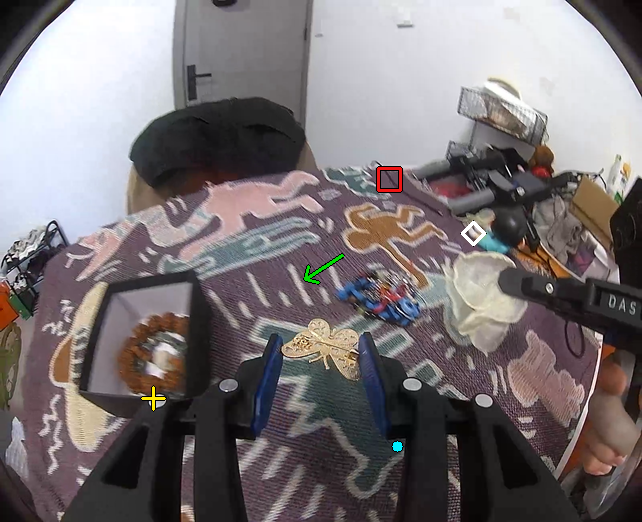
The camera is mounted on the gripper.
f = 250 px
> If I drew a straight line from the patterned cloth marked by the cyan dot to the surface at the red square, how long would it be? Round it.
49 cm.
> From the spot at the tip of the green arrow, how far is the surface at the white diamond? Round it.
30 cm.
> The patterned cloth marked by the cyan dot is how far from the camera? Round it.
15 cm.
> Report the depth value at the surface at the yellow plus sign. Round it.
6 cm.
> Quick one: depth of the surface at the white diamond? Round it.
36 cm.
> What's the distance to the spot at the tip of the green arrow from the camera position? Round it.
28 cm.
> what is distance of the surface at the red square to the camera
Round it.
49 cm.
